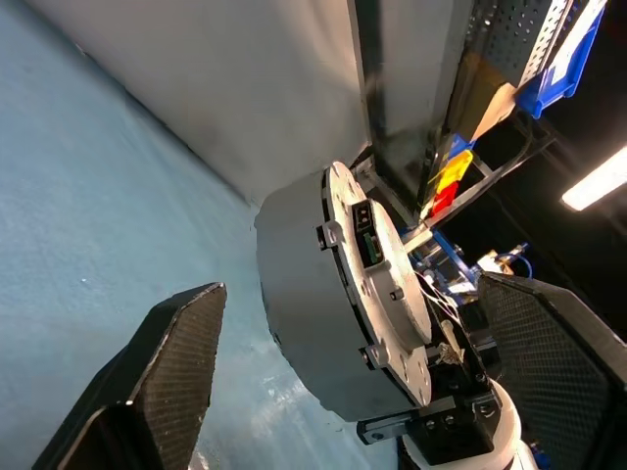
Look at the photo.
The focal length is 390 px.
Tell me how far into the scene point (532,353) sits, measured from the camera. Answer in cm. Digits only.
8.0
Point (353,296) is how far from the camera, in cm? Digits only.
10.0
How far is point (320,351) away from point (353,296), in cm? Digits only.
1.9
Is the camera closer to point (320,351) than to point (61,266)? Reply YES or NO.
YES
how far point (49,284) from point (575,372)
Answer in cm. Digits only.
20.8
Which of these is closer to the viewer: point (49,284) or point (346,315)?
point (346,315)
Looking at this photo, what's the depth of point (575,372), in cm? Digits only.
6.6
